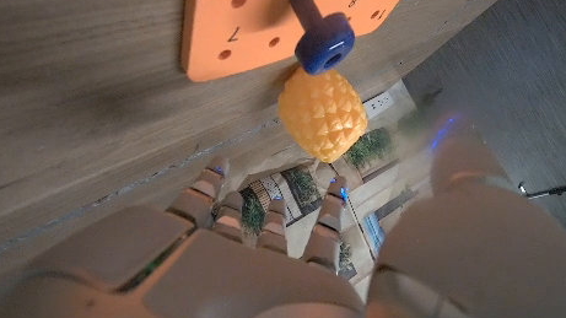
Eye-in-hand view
Q: What depth would a depth sensor at the camera report for pixel x=564, y=32? Report lengths in m. Roughly is fine.
A: 1.3
Q: What's the depth to pixel x=494, y=26? Report lengths in m. Roughly is fine.
A: 1.6
Q: Can you tell how far pixel x=521, y=92 is from the camera? Report lengths in m. Roughly is fine.
A: 1.5
Q: Compute the depth of pixel x=506, y=159 in camera coordinates. Report lengths in m. Roughly is fine.
A: 1.7
Q: what depth is pixel x=553, y=92 at
Report lengths in m. Roughly is fine.
A: 1.4
Q: Based on this photo, what's the distance between the peg at x=324, y=43 and pixel x=506, y=159? Report lengths in m. Roughly is fine.
A: 2.1
Q: Find out if the peg at x=324, y=43 is farther than 0.08 m from the camera
Yes or no?
A: Yes
